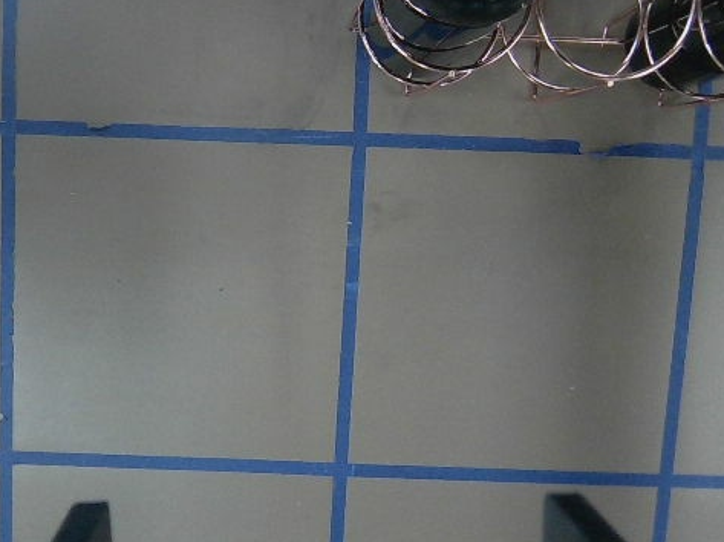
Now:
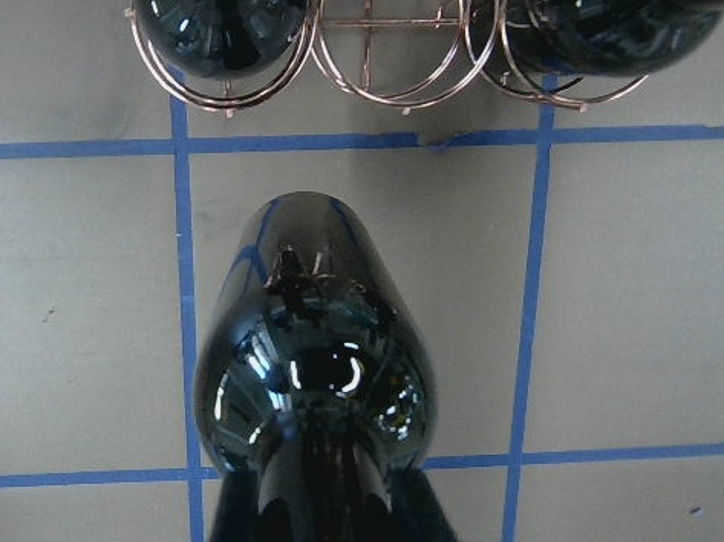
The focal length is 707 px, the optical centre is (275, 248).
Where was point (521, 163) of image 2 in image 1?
[676, 175]
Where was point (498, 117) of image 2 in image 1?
[655, 131]
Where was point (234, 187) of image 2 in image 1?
[406, 181]
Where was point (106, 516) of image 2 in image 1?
[246, 509]
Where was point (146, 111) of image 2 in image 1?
[331, 105]
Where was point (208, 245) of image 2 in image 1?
[376, 235]
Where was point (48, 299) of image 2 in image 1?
[219, 277]
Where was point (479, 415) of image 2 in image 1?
[629, 430]
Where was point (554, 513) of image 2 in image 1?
out of view
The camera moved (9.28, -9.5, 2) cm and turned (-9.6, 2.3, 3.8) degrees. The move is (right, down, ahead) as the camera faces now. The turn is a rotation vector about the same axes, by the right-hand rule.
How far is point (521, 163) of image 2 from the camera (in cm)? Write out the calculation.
Match in image 1: (676, 175)
Lens distortion: small
Without the rotation = (676, 175) rotated by (9.6, -2.3, -3.8) degrees = (643, 29)
Parallax in y = 29 - 163 = -134 px
Pixels from centre = 29 - 248 = -219 px
Depth = (focal length * move down - pixels from centre * move ahead) / parallax = (707 * (-9.5) - (-219) * 2) / (-134) = (-6716.5 - (-438)) / (-134) = -6278.5 / (-134) = 46.9 cm
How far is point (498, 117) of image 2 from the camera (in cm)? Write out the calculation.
Match in image 1: (655, 131)
Lens distortion: small
Without the rotation = (655, 131) rotated by (9.6, -2.3, -3.8) degrees = (623, -17)
Parallax in y = -17 - 117 = -134 px
Pixels from centre = -17 - 248 = -265 px
Depth = (focal length * move down - pixels from centre * move ahead) / parallax = (707 * (-9.5) - (-265) * 2) / (-134) = (-6716.5 - (-530)) / (-134) = -6186.5 / (-134) = 46.2 cm
